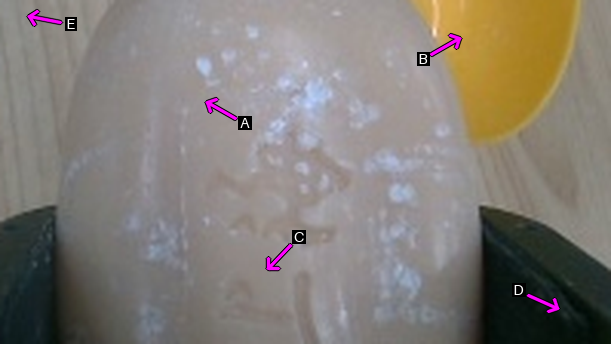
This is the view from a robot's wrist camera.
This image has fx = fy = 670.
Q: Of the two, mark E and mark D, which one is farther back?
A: Mark E, I'd say.
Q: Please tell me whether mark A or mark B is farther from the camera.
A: Mark B.
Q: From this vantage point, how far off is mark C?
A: Around 7.1 cm.
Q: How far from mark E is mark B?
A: 12.0 cm or so.
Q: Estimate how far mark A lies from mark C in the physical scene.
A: 2.0 cm
